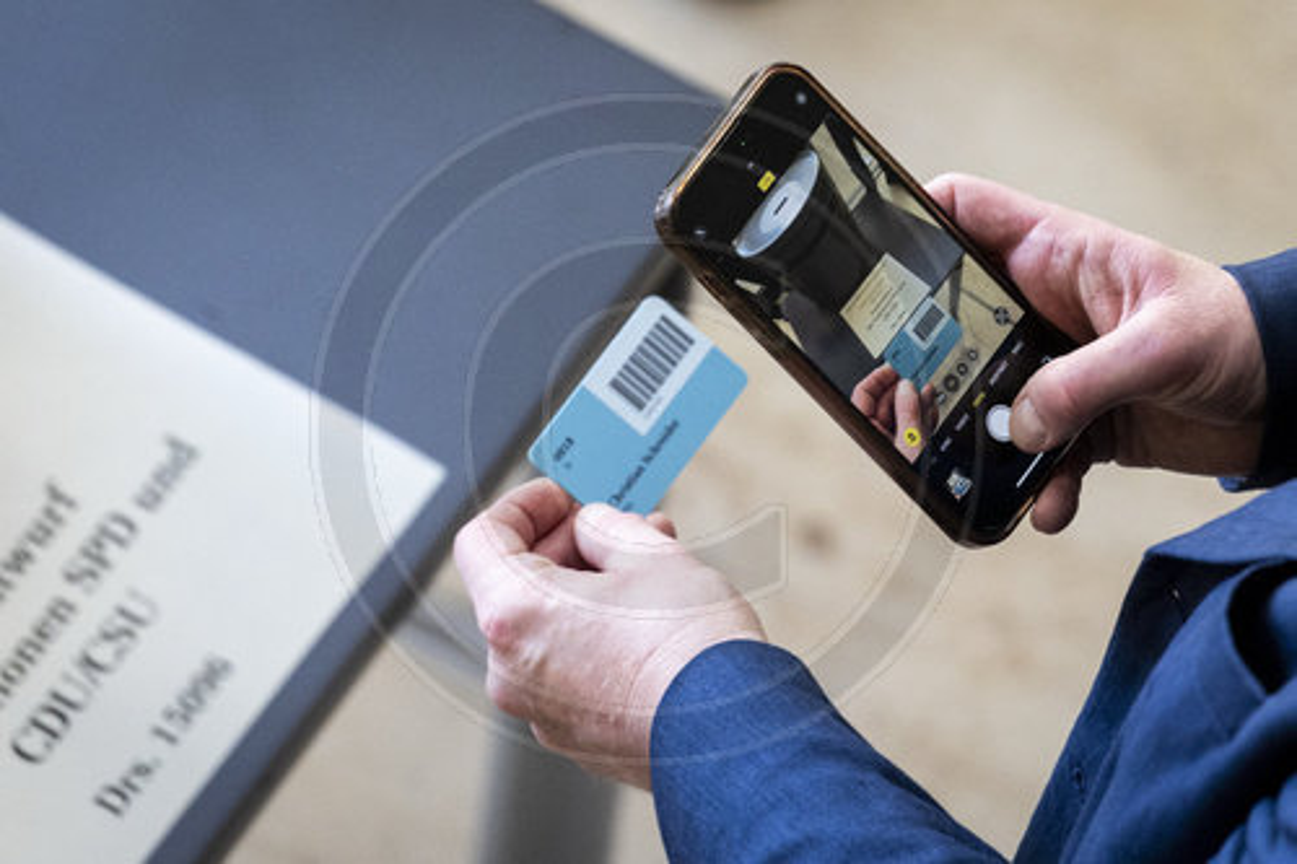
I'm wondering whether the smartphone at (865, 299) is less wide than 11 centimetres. Yes.
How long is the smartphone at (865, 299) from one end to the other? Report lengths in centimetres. 17.4 centimetres.
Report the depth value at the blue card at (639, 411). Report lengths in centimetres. Around 70.7 centimetres.
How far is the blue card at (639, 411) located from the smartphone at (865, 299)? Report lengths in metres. roughly 0.088 metres
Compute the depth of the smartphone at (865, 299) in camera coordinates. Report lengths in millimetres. About 718 millimetres from the camera.
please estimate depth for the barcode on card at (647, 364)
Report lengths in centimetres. About 71.0 centimetres from the camera.
